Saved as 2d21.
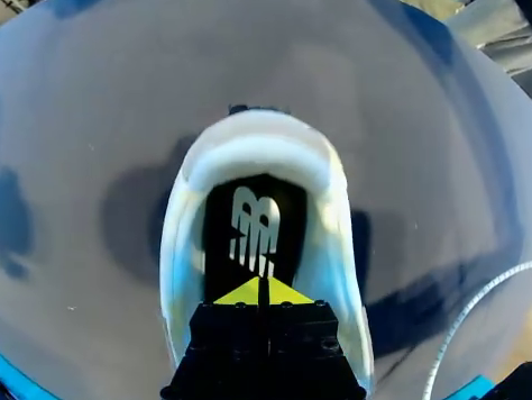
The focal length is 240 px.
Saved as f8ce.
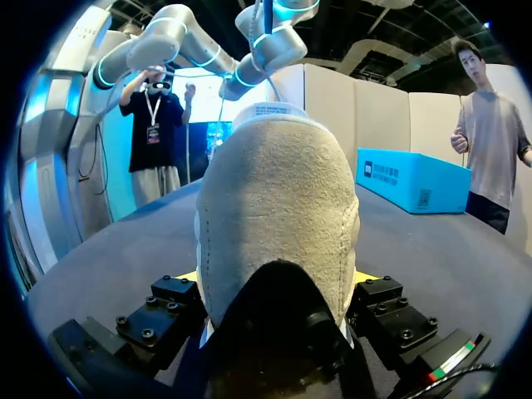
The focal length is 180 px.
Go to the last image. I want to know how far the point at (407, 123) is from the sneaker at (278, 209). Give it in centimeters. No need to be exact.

About 251 cm, straight-line.

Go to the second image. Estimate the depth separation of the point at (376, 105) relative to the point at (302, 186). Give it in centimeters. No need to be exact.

I'd say 156 cm.

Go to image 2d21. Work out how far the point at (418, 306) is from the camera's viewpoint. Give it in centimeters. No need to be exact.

About 20 cm from the camera.

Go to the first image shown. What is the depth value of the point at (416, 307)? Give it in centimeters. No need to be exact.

Somewhere near 20 cm.

